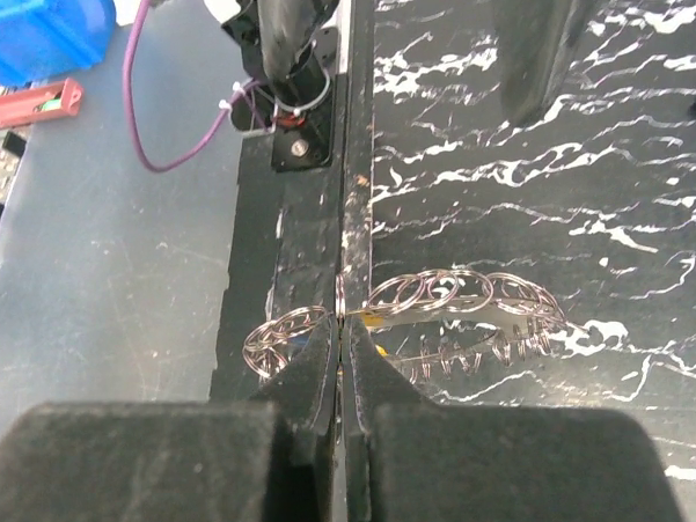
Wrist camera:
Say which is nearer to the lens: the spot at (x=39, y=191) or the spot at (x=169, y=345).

The spot at (x=169, y=345).

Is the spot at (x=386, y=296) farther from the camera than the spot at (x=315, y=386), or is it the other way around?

The spot at (x=386, y=296).

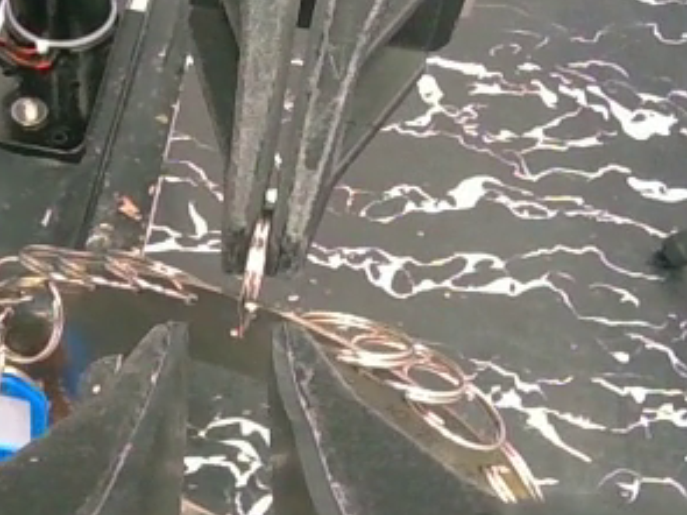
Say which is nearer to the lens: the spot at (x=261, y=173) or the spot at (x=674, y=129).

The spot at (x=261, y=173).

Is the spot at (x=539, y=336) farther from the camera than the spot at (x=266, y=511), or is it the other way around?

The spot at (x=539, y=336).

